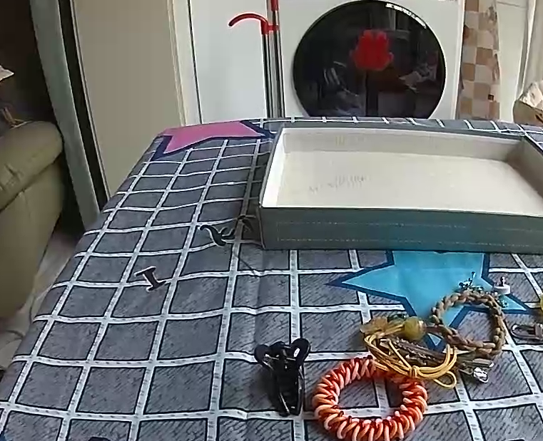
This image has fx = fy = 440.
### what's the real distance pixel (x=96, y=16) to pixel (x=388, y=43)
Give it in cm. Round it. Just the number.
86

### How distant is pixel (x=316, y=221) from pixel (x=83, y=63) (cm)? Round it. Just the number.
102

### how far is it pixel (x=424, y=214) to pixel (x=350, y=349)
Give it in cm. Round it. Just the number.
12

### Let me know the depth of pixel (x=83, y=63). Give it in cm. Round it. Just the number.
106

### does pixel (x=350, y=349) sit closer to the lens than pixel (x=424, y=214) does
yep

### Give the range difference of pixel (x=96, y=16) relative to pixel (x=316, y=221). Give it in cm. Round it. Just the number.
69

### Range to pixel (x=388, y=43) (cm)? Round it. Just the number.
130

